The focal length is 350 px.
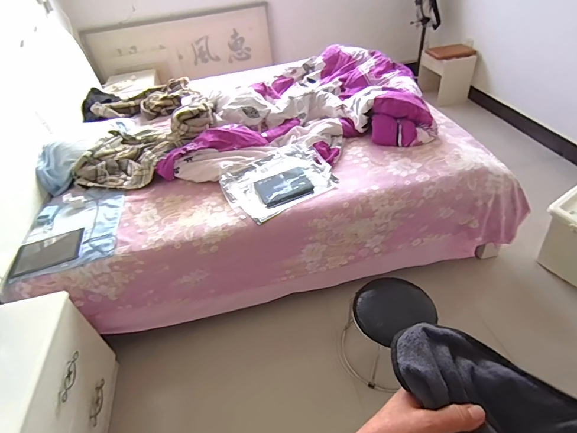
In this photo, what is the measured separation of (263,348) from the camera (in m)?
1.572

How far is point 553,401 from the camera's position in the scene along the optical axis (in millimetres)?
325

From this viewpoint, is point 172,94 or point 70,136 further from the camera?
point 172,94

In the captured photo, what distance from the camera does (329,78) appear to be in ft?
6.948

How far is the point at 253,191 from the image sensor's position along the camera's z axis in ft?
4.615

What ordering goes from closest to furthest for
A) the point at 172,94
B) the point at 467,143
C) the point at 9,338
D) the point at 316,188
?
the point at 9,338 → the point at 316,188 → the point at 467,143 → the point at 172,94

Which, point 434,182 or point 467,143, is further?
point 467,143

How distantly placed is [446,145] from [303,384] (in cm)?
119.3

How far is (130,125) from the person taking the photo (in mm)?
1933

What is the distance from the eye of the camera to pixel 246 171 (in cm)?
147.8

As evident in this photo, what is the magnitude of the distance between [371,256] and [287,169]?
49.8 cm

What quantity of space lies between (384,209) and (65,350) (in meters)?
1.163

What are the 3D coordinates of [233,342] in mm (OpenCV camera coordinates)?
(-241, 555, 1547)

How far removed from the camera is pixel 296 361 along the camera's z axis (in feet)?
5.137

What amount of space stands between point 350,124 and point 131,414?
148.8 centimetres

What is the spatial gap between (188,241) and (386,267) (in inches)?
33.28

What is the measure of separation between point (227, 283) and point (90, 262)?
49.6cm

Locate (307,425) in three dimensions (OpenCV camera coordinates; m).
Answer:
(0.080, 0.868, 1.464)

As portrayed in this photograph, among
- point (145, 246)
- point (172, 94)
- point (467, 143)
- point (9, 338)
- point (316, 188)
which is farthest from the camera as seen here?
point (172, 94)

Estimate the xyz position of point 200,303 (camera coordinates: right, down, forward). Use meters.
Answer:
(-0.365, 0.360, 1.462)

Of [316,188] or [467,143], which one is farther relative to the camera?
[467,143]

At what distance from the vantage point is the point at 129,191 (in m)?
1.504

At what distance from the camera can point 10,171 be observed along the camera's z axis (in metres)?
1.403
